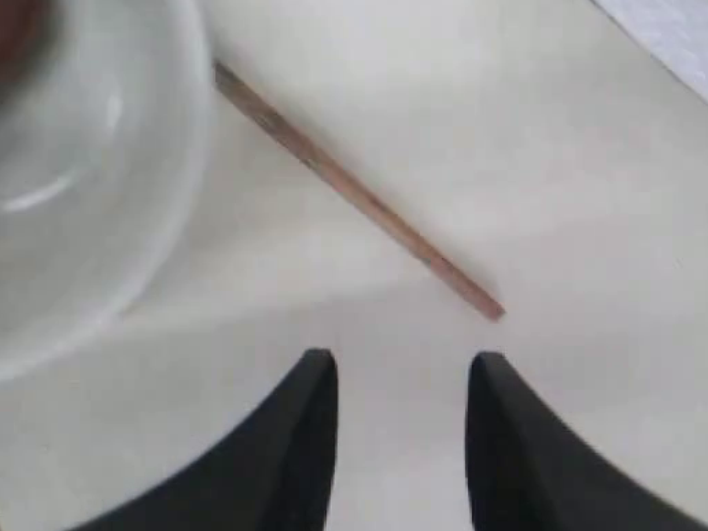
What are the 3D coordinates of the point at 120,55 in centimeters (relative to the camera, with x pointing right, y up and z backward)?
(-5.8, 5.3, -17.0)

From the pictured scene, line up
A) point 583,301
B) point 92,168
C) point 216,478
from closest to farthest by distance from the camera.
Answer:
point 216,478, point 92,168, point 583,301

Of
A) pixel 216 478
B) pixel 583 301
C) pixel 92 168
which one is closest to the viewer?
pixel 216 478

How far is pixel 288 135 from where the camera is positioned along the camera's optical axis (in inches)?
7.36

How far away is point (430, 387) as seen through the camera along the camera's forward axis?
21.7cm

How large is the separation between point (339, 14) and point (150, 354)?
4.42 inches

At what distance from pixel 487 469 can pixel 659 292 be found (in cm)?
13.9

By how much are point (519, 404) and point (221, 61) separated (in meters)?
0.13

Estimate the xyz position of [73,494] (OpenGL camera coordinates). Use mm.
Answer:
(-86, -70, -219)

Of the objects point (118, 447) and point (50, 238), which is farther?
point (118, 447)

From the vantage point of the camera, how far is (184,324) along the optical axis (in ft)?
0.67

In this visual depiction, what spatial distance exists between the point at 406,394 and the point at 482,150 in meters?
0.08

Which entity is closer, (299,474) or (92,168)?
(299,474)

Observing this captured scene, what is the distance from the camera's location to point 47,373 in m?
0.20

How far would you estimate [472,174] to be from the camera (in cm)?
19.5

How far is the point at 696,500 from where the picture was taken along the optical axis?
241mm

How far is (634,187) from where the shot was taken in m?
0.20

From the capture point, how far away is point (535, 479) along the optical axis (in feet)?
0.25

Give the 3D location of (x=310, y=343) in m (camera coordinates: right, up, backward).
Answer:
(-0.013, -0.024, -0.209)

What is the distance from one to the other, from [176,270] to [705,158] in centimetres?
16.1

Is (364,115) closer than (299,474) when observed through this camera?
No

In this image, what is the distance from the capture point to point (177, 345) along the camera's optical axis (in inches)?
8.08

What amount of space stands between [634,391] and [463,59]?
0.12m
